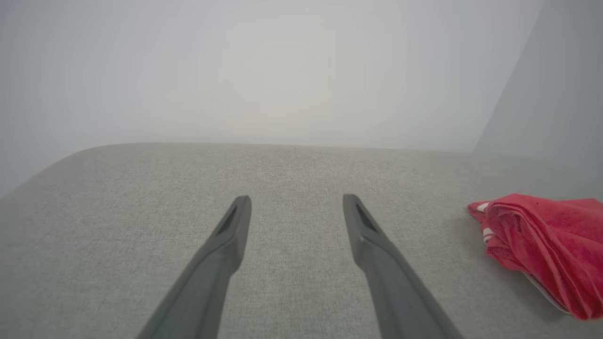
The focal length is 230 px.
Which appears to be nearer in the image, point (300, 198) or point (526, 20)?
point (300, 198)

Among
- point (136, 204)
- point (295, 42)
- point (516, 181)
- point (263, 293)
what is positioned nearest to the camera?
point (263, 293)

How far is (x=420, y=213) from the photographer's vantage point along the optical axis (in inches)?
10.73

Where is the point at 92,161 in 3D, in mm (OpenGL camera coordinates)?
(-342, -4, -365)

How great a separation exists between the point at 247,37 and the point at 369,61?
11.01 inches

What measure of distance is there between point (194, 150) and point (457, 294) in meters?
0.407

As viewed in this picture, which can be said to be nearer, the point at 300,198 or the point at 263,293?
the point at 263,293

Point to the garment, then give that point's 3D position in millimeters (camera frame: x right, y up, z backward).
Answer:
(542, 240), at (204, -69, -183)

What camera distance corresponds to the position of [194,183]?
30.8 cm

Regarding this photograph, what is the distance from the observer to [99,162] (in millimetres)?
359

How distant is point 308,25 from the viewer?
1.578ft

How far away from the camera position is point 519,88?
607mm

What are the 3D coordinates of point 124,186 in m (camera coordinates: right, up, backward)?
(-0.236, -0.037, -0.300)

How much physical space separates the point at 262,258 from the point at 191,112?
0.450 metres

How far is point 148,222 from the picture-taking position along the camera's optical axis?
0.245 metres

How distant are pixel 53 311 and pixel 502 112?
93.7cm

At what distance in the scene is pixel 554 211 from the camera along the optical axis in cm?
21.1

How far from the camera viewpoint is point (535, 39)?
0.546 m
